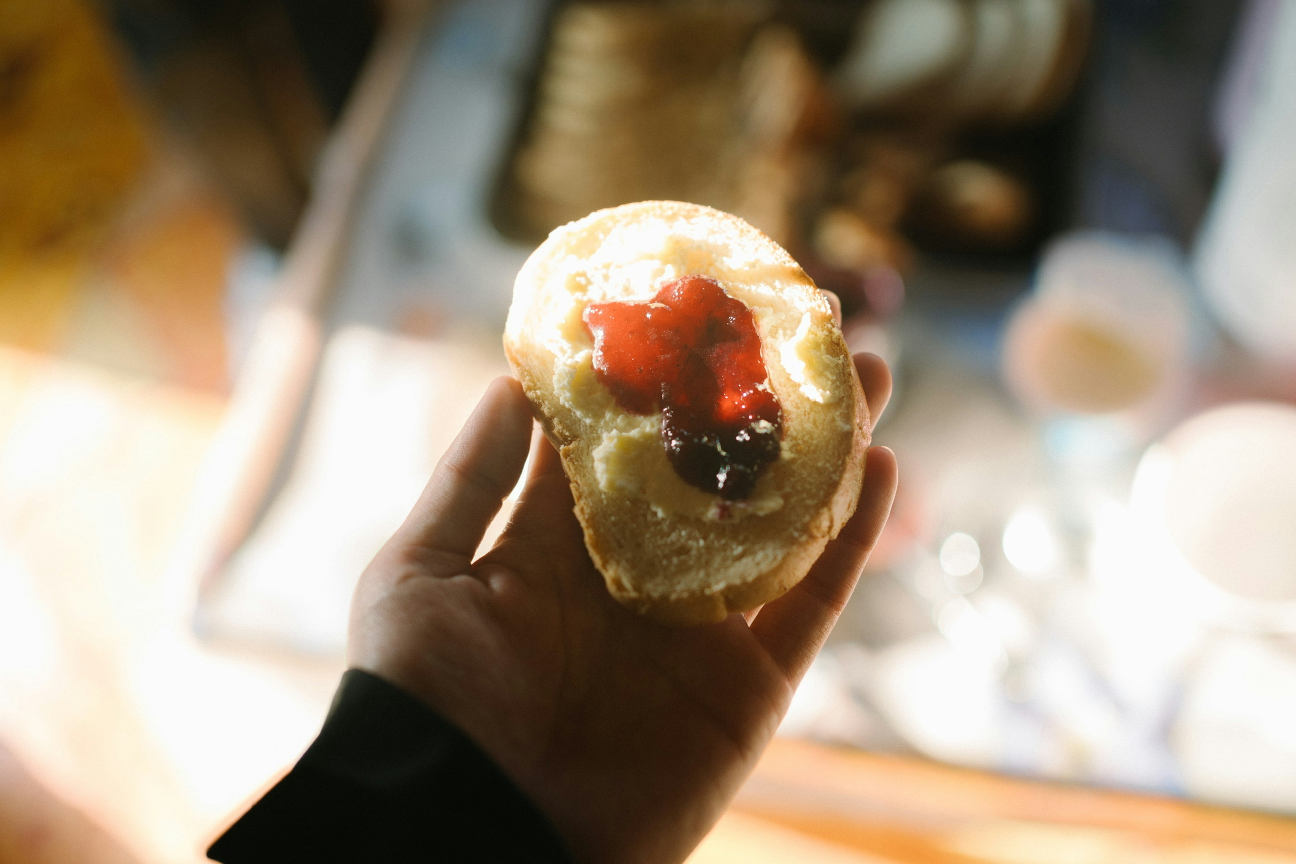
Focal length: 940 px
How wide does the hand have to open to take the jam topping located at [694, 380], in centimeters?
In reality, the jam topping located at [694, 380] is 3.1 cm wide.

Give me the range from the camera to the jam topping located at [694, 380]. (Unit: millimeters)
The jam topping located at [694, 380] lies at roughly 201 mm from the camera.

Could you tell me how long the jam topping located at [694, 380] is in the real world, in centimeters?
Along its longest axis, the jam topping located at [694, 380] measures 4.5 cm.

